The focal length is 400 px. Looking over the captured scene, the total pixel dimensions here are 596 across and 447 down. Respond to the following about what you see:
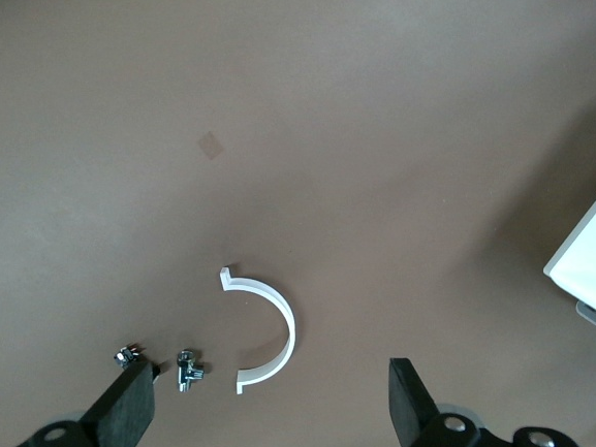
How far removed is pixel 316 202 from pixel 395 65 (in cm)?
19.6

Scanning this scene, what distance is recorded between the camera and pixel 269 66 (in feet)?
1.587

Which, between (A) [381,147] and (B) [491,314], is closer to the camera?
(A) [381,147]

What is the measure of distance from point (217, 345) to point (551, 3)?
0.619 metres

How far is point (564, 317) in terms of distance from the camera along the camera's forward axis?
58.1 centimetres

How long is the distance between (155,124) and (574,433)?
78.7 cm

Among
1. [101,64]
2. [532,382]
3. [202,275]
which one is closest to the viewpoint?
[101,64]

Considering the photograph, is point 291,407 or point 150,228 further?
point 291,407

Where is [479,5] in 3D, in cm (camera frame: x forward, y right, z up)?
(46.6, 21.5, 25.8)

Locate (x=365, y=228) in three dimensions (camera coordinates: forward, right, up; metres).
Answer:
(0.542, 0.090, -0.007)

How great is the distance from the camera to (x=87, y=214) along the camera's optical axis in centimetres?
53.3

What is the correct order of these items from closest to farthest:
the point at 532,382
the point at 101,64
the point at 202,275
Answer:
the point at 101,64, the point at 202,275, the point at 532,382

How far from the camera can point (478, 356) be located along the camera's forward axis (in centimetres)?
59.9

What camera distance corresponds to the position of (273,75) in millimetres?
487

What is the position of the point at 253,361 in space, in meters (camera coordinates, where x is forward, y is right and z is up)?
(0.598, -0.066, -0.206)

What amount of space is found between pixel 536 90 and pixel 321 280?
0.368m

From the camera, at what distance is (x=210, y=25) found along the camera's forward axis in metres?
0.470

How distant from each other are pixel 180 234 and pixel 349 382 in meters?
0.335

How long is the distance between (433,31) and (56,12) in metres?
0.447

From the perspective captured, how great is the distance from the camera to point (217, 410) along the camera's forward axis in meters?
0.622

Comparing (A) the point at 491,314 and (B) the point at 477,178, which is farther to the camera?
(A) the point at 491,314

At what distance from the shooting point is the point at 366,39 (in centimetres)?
47.6

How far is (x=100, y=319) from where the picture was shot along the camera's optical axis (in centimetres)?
57.7
